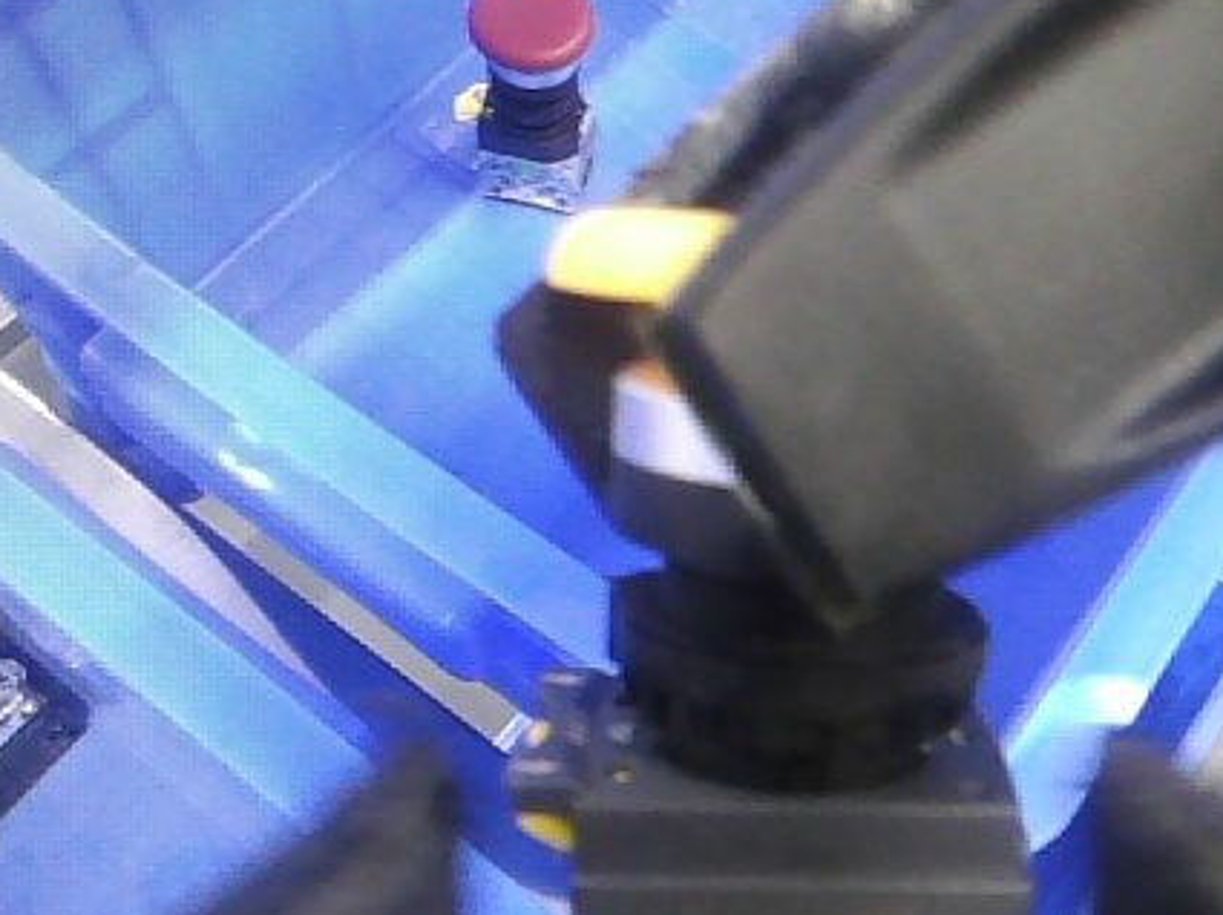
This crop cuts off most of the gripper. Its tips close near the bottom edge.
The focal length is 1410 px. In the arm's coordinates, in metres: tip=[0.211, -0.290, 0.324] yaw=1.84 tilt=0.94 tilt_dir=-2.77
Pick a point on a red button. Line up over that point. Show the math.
Red button: pixel (530, 15)
Spot straight below the gripper: (748, 908)
Gap right in the picture ≈ -0.086 m
Gap up in the picture ≈ 0.317 m
Picture right, in the arm's axes = (cos(yaw), sin(yaw)) = (cos(1.84), sin(1.84)) = (-0.266, 0.964)
Picture up, in the arm's axes = (-sin(yaw), cos(yaw)) = (-0.964, -0.266)
Move = gap right × picture right + gap up × picture up = -0.086 × (-0.266, 0.964) + 0.317 × (-0.964, -0.266) = (-0.283, -0.167) m
New position = tip + move = (0.211, -0.290) + (-0.283, -0.167) = (-0.072, -0.457) m
Length of the move = √((-0.283)² + (-0.167)²) = 0.329 m
Lined up to begin with (within 0.02 m)? 0.329 ≥ 0.02, so no
